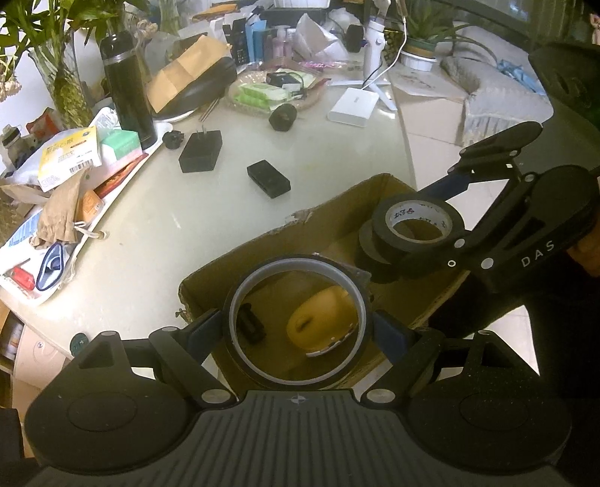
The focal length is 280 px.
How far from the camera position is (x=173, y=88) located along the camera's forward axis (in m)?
0.446

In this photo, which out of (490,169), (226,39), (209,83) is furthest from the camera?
(226,39)

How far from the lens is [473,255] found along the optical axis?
13.1 centimetres

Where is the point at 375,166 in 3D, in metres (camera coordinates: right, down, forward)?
(0.124, -0.133, 0.419)

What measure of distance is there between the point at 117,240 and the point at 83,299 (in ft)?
0.319

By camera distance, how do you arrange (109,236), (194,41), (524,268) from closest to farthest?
(524,268) < (109,236) < (194,41)

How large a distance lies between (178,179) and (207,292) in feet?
0.830

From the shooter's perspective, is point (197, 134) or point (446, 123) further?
point (446, 123)

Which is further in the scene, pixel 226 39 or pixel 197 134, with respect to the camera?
pixel 226 39

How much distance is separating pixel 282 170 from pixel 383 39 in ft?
1.431

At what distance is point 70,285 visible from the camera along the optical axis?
282 mm

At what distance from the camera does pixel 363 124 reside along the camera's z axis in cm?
48.8

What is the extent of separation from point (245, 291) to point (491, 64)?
2020 mm

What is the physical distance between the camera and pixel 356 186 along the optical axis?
26.8cm

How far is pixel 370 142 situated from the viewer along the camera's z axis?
461 mm

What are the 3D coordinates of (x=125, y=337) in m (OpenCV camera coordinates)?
(-0.185, 0.094, 0.248)

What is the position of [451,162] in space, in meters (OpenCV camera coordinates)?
(0.775, -0.439, 1.200)

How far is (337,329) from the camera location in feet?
0.712

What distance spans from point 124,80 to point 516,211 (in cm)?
54.6

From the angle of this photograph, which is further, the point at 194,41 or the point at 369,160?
the point at 194,41

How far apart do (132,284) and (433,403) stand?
328mm

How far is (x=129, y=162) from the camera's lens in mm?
410

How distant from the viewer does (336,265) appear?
0.559ft
